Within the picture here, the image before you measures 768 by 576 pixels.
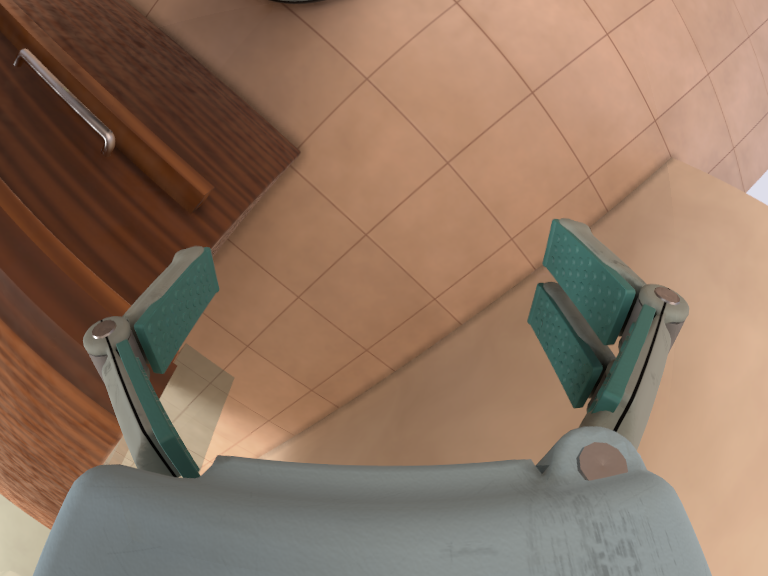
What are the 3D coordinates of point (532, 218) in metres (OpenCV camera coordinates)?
(0.513, -0.240, 1.204)

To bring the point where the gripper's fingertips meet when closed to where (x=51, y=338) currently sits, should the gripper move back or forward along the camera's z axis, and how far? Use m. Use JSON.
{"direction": "forward", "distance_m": 0.063}

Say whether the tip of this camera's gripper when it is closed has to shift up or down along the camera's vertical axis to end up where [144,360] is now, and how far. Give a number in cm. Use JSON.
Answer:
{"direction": "down", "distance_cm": 2.8}

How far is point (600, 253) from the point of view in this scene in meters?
0.095

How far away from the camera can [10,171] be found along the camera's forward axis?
0.849 ft

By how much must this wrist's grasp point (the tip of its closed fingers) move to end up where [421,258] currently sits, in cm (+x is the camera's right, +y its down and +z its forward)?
(13.3, -9.6, 115.6)

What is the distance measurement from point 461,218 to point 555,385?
2.005ft

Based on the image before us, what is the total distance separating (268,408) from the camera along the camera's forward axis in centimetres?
171.2

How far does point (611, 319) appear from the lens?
0.280 feet

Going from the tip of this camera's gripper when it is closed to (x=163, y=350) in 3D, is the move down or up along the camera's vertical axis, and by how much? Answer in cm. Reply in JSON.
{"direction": "down", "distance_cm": 2.5}

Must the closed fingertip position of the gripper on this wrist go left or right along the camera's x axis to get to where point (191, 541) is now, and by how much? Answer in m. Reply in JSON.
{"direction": "left", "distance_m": 0.017}

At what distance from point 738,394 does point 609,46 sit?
1069mm

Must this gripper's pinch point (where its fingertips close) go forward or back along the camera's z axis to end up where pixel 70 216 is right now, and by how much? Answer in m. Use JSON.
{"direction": "forward", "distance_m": 0.185}

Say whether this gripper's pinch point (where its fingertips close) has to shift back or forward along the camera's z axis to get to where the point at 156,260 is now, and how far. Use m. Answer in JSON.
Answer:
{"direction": "forward", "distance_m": 0.267}

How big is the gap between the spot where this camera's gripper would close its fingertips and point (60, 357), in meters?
0.259

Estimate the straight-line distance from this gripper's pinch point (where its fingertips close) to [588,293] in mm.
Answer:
71

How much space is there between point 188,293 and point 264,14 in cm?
113.0

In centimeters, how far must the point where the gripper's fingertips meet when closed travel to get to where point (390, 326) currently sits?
132.1

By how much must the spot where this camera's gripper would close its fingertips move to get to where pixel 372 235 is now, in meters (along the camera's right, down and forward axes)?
(-0.036, -0.169, 1.109)

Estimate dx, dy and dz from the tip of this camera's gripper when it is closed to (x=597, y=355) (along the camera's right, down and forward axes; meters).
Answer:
(0.067, 0.027, -0.031)
